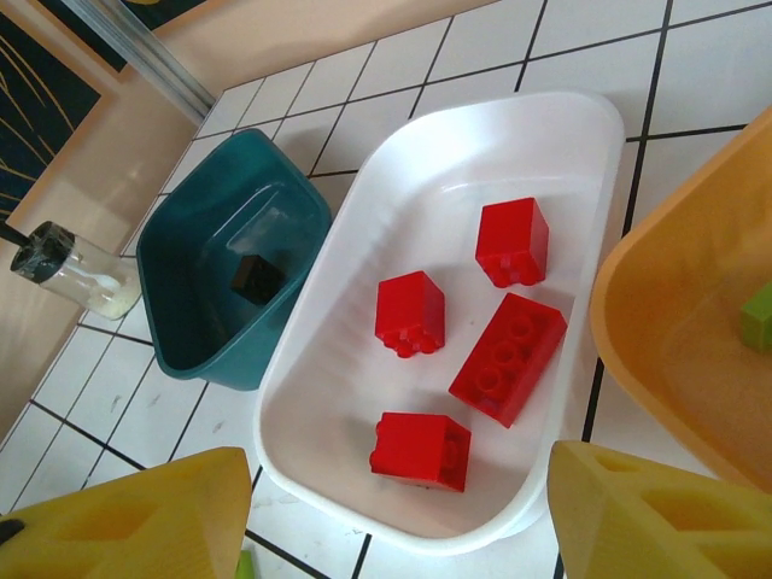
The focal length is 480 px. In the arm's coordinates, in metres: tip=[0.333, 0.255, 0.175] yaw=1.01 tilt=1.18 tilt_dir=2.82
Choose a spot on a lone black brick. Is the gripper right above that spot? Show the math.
Lone black brick: at (257, 278)
Spot straight below the gripper: (583, 569)
Error right in the image ≈ -0.197 m
Error up in the image ≈ 0.219 m
Image right, in the arm's axes = (cos(yaw), sin(yaw)) = (cos(1.01), sin(1.01)) = (0.532, 0.847)
Image up, in the arm's axes = (-sin(yaw), cos(yaw)) = (-0.847, 0.532)
Move = error right × image right + error up × image up = -0.197 × (0.532, 0.847) + 0.219 × (-0.847, 0.532) = (-0.290, -0.050) m
New position = tip + move = (0.333, 0.255) + (-0.290, -0.050) = (0.043, 0.205) m
Length of the move = √((-0.290)² + (-0.050)²) = 0.294 m
Lined up (within 0.02 m)? 0.294 ≥ 0.02, so no
